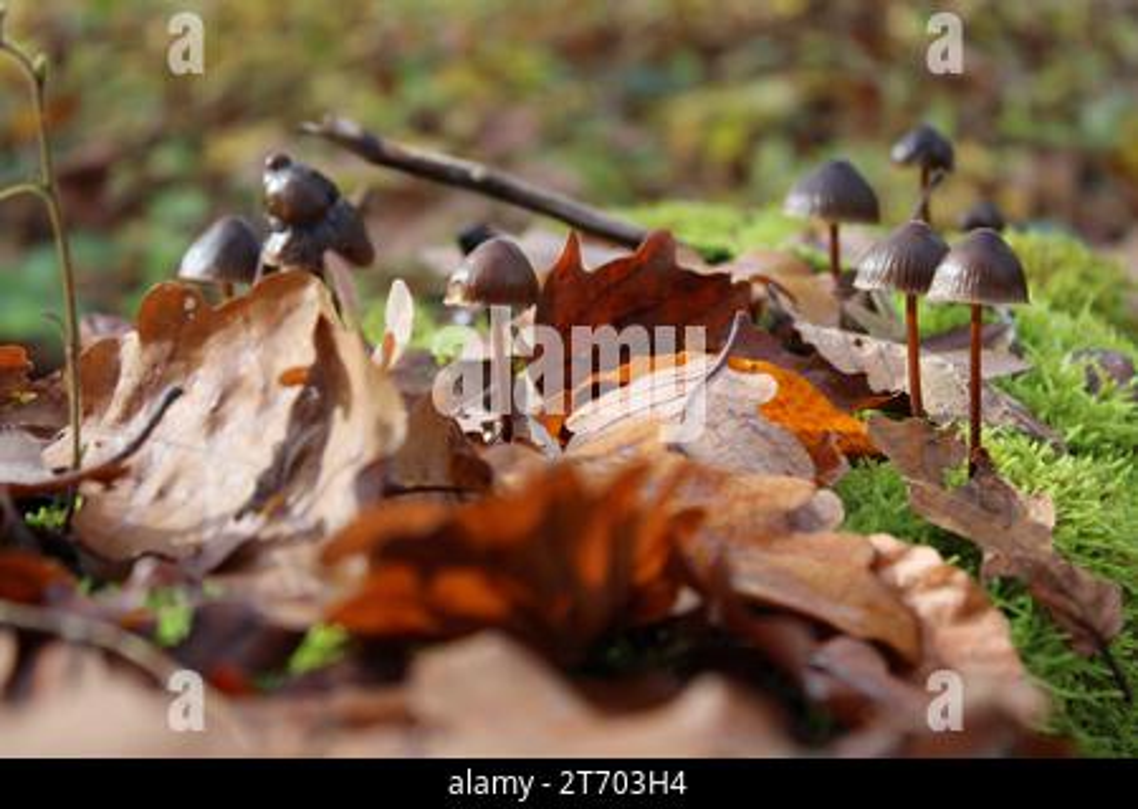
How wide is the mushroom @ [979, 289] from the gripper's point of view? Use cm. 1.9 cm
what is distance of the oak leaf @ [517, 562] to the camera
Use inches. 11.6 in
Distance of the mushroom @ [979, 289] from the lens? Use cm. 40.6 cm
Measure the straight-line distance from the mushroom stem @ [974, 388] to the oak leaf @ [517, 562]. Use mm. 138 mm
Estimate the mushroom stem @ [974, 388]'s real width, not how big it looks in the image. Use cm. 0.2 cm
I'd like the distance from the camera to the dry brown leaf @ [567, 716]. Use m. 0.287 m
